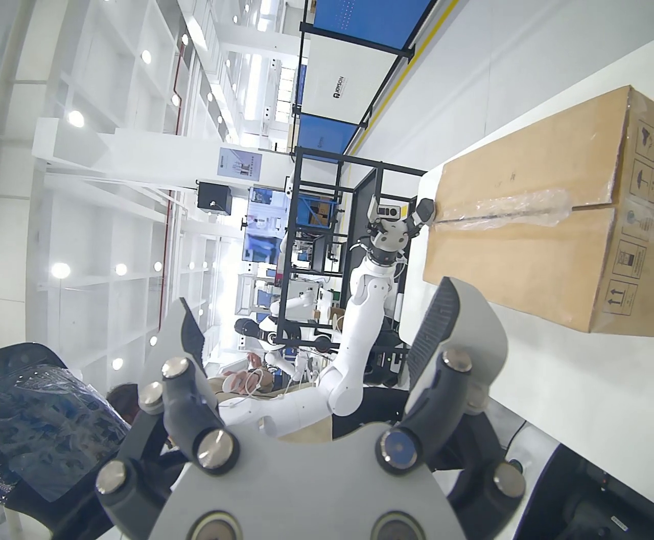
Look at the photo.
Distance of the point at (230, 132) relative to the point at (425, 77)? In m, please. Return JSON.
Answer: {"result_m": 4.49}
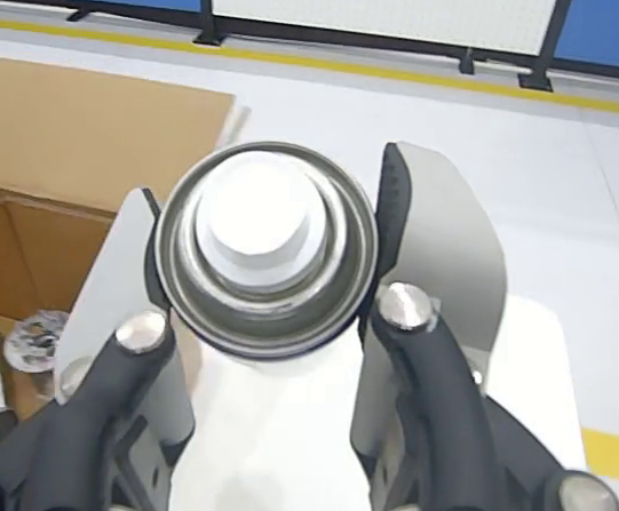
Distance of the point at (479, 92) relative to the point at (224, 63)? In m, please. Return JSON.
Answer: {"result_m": 1.04}
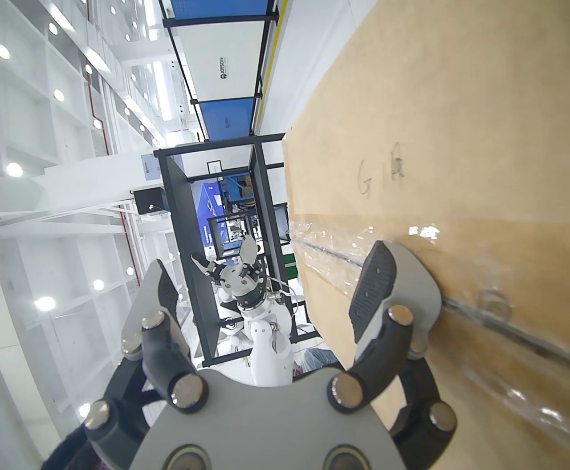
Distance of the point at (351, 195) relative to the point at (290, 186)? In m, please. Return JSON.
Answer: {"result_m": 0.13}
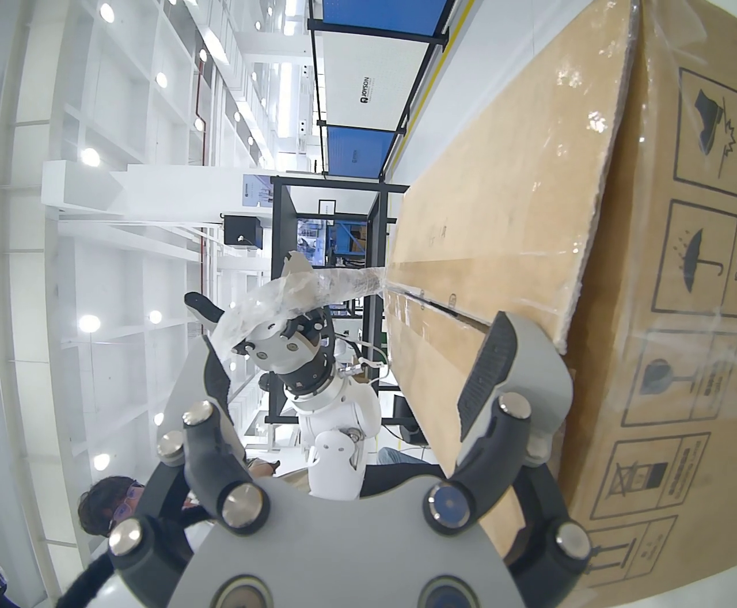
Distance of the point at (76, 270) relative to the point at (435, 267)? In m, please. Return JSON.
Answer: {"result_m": 4.01}
